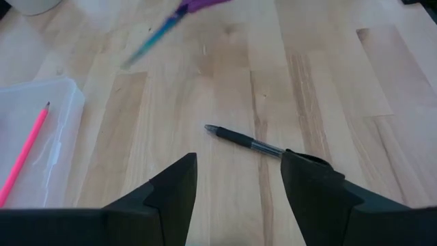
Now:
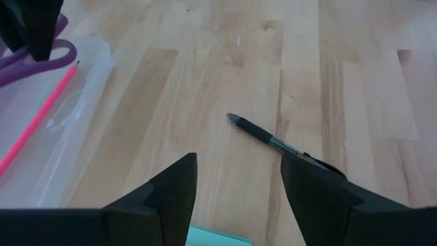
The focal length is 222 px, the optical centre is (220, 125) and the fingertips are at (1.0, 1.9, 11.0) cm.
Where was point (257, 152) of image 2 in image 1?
[241, 158]
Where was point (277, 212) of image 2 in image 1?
[271, 216]
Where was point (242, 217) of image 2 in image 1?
[237, 226]
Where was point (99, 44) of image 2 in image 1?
[66, 82]
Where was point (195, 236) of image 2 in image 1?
out of view
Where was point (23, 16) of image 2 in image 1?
out of view
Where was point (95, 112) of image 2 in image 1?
[74, 151]
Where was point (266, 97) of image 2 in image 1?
[241, 101]
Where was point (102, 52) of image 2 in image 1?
[70, 90]
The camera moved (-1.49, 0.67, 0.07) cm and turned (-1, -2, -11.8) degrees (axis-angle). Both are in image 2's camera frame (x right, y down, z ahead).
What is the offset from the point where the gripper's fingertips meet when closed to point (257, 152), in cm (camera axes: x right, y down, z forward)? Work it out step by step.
Match in image 1: (241, 158)
Lens distortion: small
With the camera's turn undone = (241, 158) rotated by (1, 2, 11.8) degrees = (242, 159)
Shift in x = 242 − 257 = -15 px
Pixels from centre = 242 − 220 = 22 px
Depth = (focal length × move right − pixels from centre × move ahead) / shift = (222 × (-1.49) − 22 × 0.07) / (-15) = (-330.78 − 1.54) / (-15) = -332.32 / (-15) = 22.2 cm
Right of the camera = (x − centre x) × depth / focal length = (257 − 220) × 22.2 / 222 = 3.7 cm
Down from the camera = (y − centre y) × depth / focal length = (152 − 125) × 22.2 / 222 = 2.7 cm
Offset = (right, down, depth) − fingertips = (3.7, 2.7, 22.2) − (1.0, 1.9, 11.0) = (2.7, 0.8, 11.2) cm
Would the fingertips close on that exact spot? no
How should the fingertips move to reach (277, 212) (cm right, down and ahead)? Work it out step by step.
Match in image 1: (271, 216)
Lens distortion: small
With the camera's turn undone = (271, 216) rotated by (1, 2, 11.8) degrees = (259, 221)
Shift in x = 259 − 277 = -18 px
Pixels from centre = 259 − 220 = 39 px
Depth = (focal length × move right − pixels from centre × move ahead) / shift = (222 × (-1.49) − 39 × 0.07) / (-18) = (-330.78 − 2.73) / (-18) = -333.51 / (-18) = 18.5 cm
Right of the camera = (x − centre x) × depth / focal length = (277 − 220) × 18.5 / 222 = 4.8 cm
Down from the camera = (y − centre y) × depth / focal length = (212 − 125) × 18.5 / 222 = 7.2 cm
Offset = (right, down, depth) − fingertips = (4.8, 7.2, 18.5) − (1.0, 1.9, 11.0) = (3.8, 5.3, 7.5) cm
Would the fingertips close on that exact spot? no
